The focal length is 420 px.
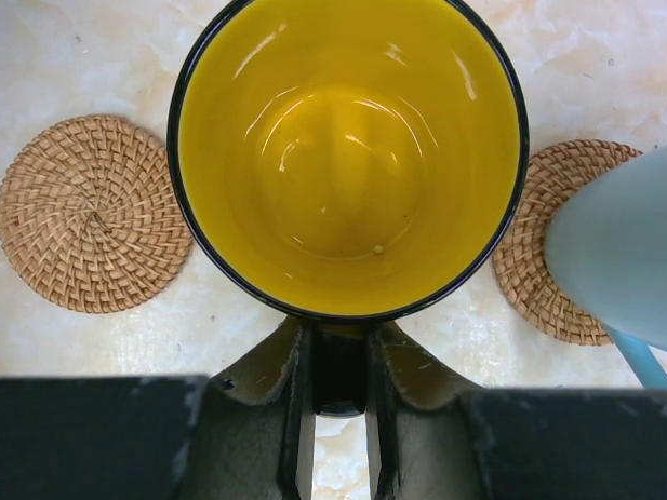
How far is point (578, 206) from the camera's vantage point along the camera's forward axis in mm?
181

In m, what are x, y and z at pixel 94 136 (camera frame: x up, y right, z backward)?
(0.057, -0.121, -0.213)

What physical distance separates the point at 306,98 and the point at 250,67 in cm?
2.4

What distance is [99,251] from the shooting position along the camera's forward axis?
8.31 inches

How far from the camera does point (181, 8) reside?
0.219 metres

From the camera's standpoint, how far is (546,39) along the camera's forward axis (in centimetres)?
22.1

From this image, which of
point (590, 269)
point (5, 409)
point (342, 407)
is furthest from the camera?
point (590, 269)

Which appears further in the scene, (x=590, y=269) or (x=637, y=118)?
(x=637, y=118)

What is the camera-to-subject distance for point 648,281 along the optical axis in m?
0.133

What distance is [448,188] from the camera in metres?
0.129

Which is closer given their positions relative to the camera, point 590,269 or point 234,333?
point 590,269

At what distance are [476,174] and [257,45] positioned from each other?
0.221 feet

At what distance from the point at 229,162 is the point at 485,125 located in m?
0.071

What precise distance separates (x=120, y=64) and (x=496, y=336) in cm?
24.1

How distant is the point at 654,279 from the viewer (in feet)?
0.426

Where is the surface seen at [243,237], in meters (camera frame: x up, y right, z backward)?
(0.004, -0.025, -0.118)

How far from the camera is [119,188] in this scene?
0.211 m

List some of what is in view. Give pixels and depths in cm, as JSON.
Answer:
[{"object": "bare coaster", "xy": [92, 213], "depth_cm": 21.1}, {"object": "yellow mug", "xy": [348, 153], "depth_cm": 13.7}]
